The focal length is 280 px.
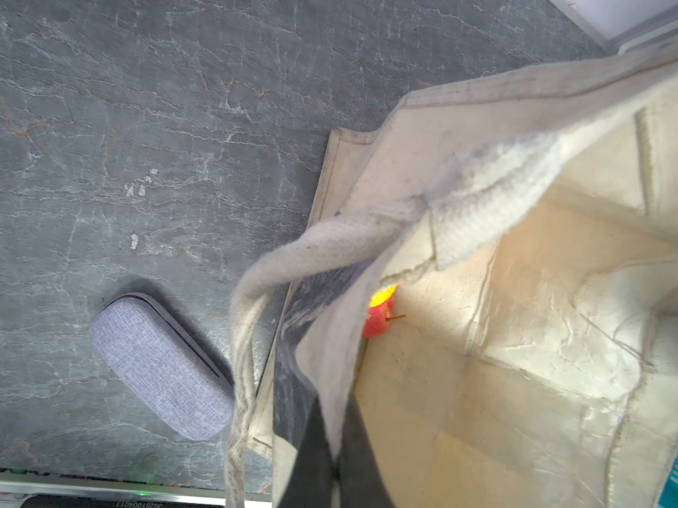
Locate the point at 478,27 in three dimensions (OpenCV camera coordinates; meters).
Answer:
(0.182, -0.279, 0.379)

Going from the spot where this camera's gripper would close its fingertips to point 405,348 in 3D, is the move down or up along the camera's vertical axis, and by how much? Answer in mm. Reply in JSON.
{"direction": "down", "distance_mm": 58}

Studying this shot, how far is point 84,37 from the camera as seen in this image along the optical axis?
249 mm

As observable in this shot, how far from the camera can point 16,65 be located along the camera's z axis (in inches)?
9.28

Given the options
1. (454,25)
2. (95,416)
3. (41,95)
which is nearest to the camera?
(41,95)

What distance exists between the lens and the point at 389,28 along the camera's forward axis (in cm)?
34.0

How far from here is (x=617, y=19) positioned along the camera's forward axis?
17.51 inches

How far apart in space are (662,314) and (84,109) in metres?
0.51

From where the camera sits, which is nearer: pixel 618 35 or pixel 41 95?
pixel 41 95

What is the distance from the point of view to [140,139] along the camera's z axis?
10.63 inches

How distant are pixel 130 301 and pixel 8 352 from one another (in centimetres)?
12.1

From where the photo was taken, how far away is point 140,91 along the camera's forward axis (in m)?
0.27

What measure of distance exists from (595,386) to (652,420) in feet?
0.12

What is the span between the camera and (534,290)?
0.29 metres

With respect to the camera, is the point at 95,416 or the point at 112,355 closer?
the point at 112,355

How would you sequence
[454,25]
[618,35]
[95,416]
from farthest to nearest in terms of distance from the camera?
[618,35], [454,25], [95,416]

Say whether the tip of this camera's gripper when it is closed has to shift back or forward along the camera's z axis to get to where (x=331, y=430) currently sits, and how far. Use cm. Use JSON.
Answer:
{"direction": "back", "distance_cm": 2.2}

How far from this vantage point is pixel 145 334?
257 mm

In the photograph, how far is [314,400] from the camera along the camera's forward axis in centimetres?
8.6

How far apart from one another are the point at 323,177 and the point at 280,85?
0.10 meters

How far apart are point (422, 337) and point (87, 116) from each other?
0.41 metres

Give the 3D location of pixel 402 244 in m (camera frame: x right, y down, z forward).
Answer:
(0.018, -0.002, 0.081)

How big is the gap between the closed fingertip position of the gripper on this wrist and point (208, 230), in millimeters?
254

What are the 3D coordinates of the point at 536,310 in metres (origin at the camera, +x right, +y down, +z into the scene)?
(0.194, 0.052, 0.291)

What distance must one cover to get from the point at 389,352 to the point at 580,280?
0.660 feet

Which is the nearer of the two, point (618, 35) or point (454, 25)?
point (454, 25)

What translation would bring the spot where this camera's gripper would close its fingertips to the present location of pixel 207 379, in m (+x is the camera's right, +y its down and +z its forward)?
(-0.126, 0.066, 0.184)
